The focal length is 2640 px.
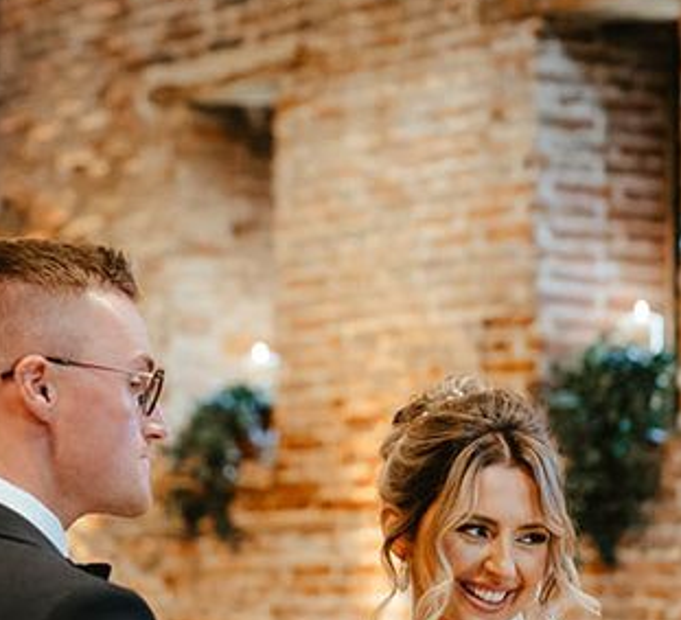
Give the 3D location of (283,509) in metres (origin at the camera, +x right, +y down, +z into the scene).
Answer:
(-0.20, 0.70, 9.39)

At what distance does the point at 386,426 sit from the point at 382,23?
4.71 ft

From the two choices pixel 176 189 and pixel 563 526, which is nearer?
pixel 563 526

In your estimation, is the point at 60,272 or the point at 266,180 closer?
the point at 60,272

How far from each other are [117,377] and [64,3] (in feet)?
27.5

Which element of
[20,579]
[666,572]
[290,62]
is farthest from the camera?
[290,62]

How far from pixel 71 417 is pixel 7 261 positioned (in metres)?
0.16

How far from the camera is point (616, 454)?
8116 millimetres

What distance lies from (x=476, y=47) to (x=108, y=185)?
81.6 inches

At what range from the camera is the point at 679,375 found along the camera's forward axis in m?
8.10

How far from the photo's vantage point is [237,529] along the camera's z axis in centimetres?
956

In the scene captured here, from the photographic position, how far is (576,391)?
8316 millimetres

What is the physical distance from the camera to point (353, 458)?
913 centimetres

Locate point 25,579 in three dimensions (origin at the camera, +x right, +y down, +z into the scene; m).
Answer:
(-0.26, 0.22, 2.22)

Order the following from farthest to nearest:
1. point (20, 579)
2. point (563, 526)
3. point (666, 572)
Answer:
point (666, 572) → point (563, 526) → point (20, 579)

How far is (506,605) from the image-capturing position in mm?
2754

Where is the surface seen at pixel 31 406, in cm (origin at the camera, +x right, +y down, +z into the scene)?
(-27, 8, 233)

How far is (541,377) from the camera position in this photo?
8501 millimetres

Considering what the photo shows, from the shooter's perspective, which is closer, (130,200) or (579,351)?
(579,351)

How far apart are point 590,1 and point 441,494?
5.77 meters

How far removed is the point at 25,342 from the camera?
2.33 metres

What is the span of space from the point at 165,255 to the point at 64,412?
7.72 metres

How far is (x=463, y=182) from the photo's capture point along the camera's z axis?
29.0 feet
